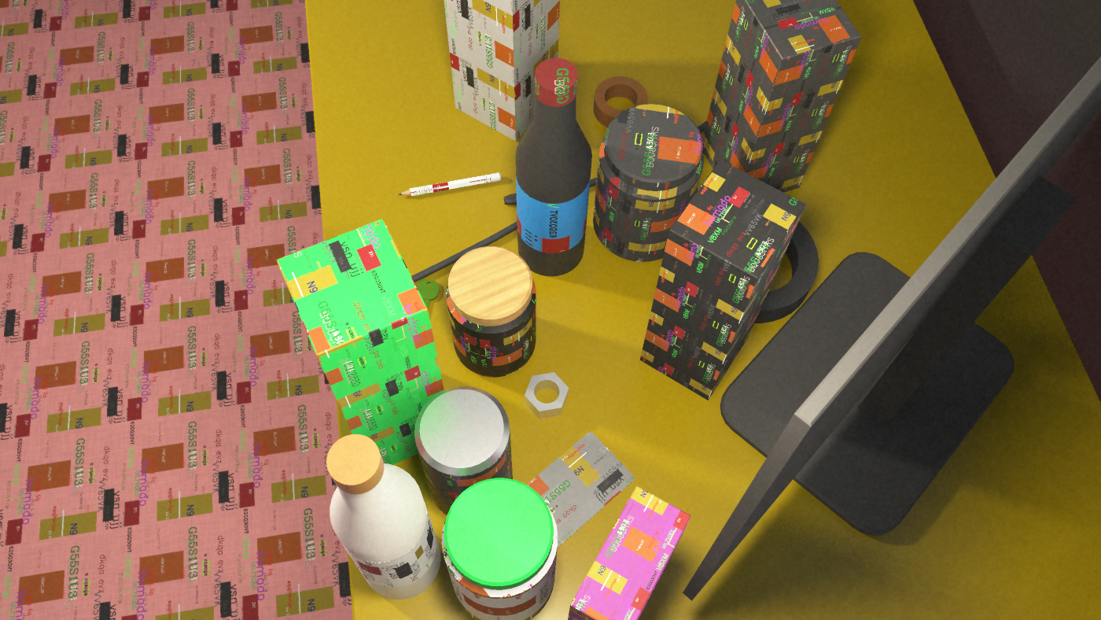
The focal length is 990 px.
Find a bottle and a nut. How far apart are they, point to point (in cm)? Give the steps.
Bottle: pixel (381, 519), depth ≈ 60.2 cm
Nut: pixel (543, 383), depth ≈ 81.9 cm
Offset across the image ≈ 11.8 cm
Depth offset = 81.9 - 60.2 = 21.7 cm
Distance = √(offset across the image² + depth offset²) = √(11.8² + 21.7²) = 24.7 cm
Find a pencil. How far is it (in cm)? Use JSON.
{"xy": [452, 185], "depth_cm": 91.4}
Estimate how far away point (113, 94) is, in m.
2.146
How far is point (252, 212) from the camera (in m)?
2.007
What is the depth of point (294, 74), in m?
2.179
